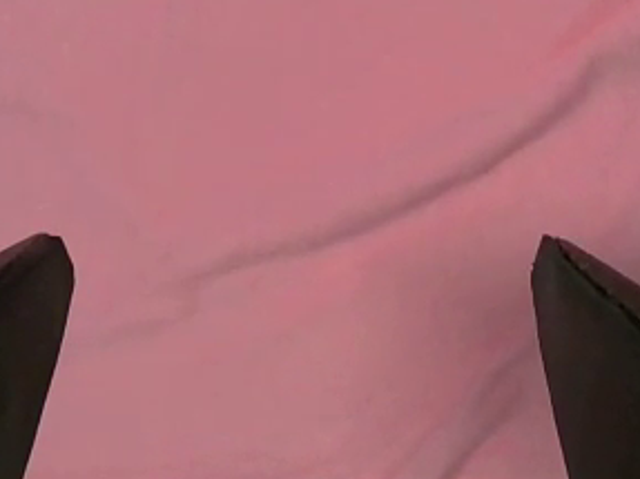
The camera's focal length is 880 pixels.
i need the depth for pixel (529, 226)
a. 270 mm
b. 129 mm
a
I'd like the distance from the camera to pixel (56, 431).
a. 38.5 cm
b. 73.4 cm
a
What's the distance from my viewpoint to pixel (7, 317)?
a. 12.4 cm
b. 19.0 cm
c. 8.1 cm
a
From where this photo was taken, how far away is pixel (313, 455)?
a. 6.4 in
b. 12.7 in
b
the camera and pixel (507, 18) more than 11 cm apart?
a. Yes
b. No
a
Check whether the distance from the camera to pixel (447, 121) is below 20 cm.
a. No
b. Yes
a
